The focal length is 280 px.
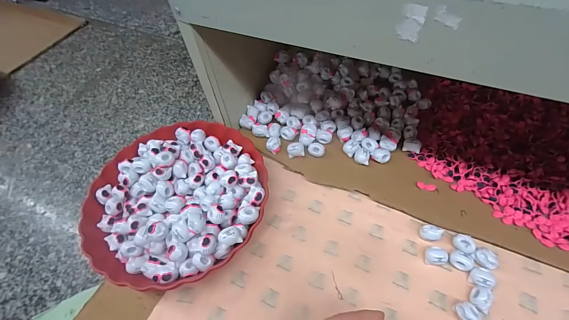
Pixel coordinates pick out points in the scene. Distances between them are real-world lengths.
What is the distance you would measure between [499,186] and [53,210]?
645 millimetres

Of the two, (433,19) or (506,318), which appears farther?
(506,318)

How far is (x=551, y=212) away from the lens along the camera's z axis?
13.71 inches

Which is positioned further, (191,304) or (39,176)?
(39,176)

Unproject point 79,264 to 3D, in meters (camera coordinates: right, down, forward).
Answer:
(-0.278, 0.142, 0.387)

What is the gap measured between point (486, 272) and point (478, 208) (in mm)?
81

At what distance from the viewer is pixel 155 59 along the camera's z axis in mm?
634

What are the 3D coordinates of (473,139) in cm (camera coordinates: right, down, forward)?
(28.1, -3.0, 40.8)

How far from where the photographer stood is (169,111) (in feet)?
1.780

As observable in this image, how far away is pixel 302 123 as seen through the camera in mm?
458

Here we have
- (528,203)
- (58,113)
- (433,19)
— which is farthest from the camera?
(58,113)

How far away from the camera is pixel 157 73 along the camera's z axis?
1.991 feet

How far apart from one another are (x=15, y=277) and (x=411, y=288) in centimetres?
51.4

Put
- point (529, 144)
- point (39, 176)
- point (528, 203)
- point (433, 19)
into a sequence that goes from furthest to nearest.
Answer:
1. point (39, 176)
2. point (529, 144)
3. point (528, 203)
4. point (433, 19)

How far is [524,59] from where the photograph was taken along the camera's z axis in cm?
22.2

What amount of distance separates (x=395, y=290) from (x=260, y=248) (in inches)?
6.85

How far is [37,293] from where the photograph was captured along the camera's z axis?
36.6cm

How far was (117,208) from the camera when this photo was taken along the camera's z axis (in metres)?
0.373

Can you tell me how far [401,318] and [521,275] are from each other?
0.156 metres

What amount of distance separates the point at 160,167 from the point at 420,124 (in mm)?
400

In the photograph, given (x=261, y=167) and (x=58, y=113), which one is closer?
(x=261, y=167)

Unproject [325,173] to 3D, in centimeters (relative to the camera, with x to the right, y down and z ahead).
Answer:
(6.2, 2.0, 42.1)

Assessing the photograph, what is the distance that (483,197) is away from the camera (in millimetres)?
368
